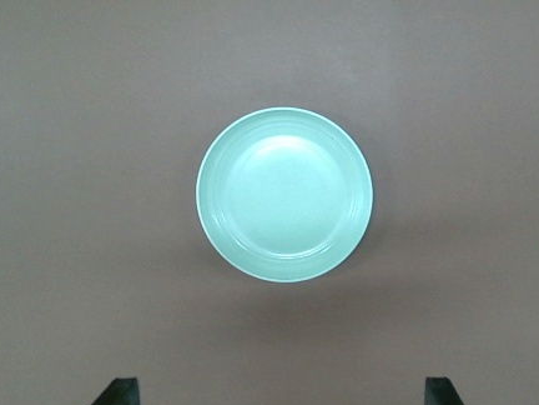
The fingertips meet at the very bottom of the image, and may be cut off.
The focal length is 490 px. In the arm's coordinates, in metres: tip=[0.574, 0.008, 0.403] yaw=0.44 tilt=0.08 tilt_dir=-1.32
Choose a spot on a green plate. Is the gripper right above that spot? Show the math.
Green plate: pixel (283, 180)
Going straight down, the gripper lands at: (310, 202)
Error right in the image: about -0.031 m
Error up in the image: about 0.027 m
Image right, in the arm's axes = (cos(yaw), sin(yaw)) = (cos(0.44), sin(0.44)) = (0.905, 0.426)
Image up, in the arm's axes = (-sin(yaw), cos(yaw)) = (-0.426, 0.905)
Move = error right * image right + error up * image up = -0.031 * (0.905, 0.426) + 0.027 * (-0.426, 0.905) = (-0.040, 0.011) m
Goal = tip + move = (0.574, 0.008) + (-0.040, 0.011) = (0.534, 0.019) m
Distance to move = sqrt((-0.040)^2 + 0.011^2) = 0.041 m
Lined up (within 0.02 m)? 0.041 >= 0.02, so no
